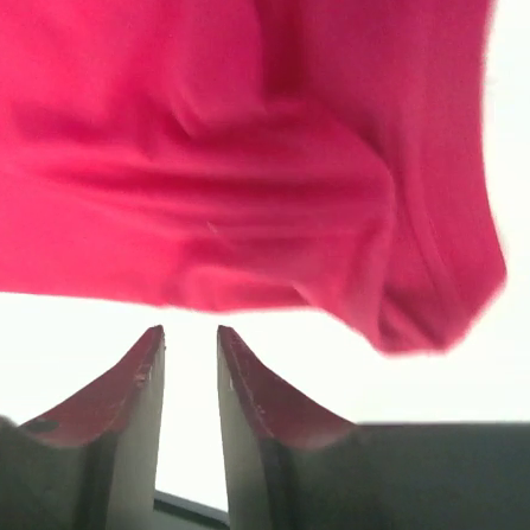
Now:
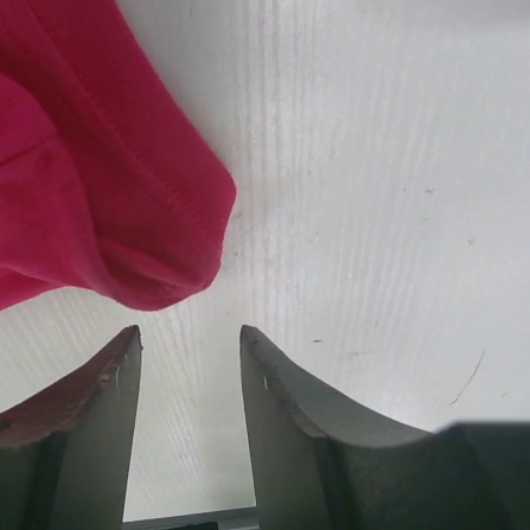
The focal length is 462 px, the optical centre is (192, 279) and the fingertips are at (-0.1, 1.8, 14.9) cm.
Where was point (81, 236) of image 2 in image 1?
[368, 286]
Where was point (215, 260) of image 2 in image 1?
[463, 335]
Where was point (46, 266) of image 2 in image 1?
[319, 295]
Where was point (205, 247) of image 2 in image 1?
[460, 323]
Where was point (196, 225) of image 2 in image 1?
[460, 305]
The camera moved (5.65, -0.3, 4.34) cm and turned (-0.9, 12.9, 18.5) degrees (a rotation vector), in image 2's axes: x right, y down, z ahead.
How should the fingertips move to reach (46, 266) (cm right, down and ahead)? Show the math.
In image 1: (319, 295)
Lens distortion: small
Corrected for the turn = (319, 295) rotated by (0.9, -12.9, -18.5) degrees = (211, 264)
Disparity in x = 211 - 46 = 165 px
Pixels from centre = 211 - 192 = 19 px
Depth = (focal length * move right - pixels from centre * move ahead) / disparity = (462 * 5.65 - 19 * 4.34) / 165 = (2610.3 - 82.46) / 165 = 2527.84 / 165 = 15.3 cm
Right of the camera = (x - centre x) * depth / focal length = (46 - 192) * 15.3 / 462 = -4.8 cm
Down from the camera = (y - centre y) * depth / focal length = (266 - 279) * 15.3 / 462 = -0.4 cm
Offset = (right, down, depth) - fingertips = (-4.8, -0.4, 15.3) - (-0.1, 1.8, 14.9) = (-4.7, -2.2, 0.4) cm
Would closing now pinch that exact spot? no
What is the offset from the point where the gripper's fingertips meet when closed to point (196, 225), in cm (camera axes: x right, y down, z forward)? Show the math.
In image 1: (460, 305)
Lens distortion: small
Corrected for the turn = (460, 305) rotated by (0.9, -12.9, -18.5) degrees = (331, 233)
Disparity in x = 331 - 196 = 135 px
Pixels from centre = 331 - 192 = 139 px
Depth = (focal length * move right - pixels from centre * move ahead) / disparity = (462 * 5.65 - 139 * 4.34) / 135 = (2610.3 - 603.26) / 135 = 2007.04 / 135 = 14.9 cm
Right of the camera = (x - centre x) * depth / focal length = (196 - 192) * 14.9 / 462 = 0.1 cm
Down from the camera = (y - centre y) * depth / focal length = (225 - 279) * 14.9 / 462 = -1.7 cm
Offset = (right, down, depth) - fingertips = (0.1, -1.7, 14.9) - (-0.1, 1.8, 14.9) = (0.2, -3.5, 0.0) cm
Would closing now pinch that exact spot? no
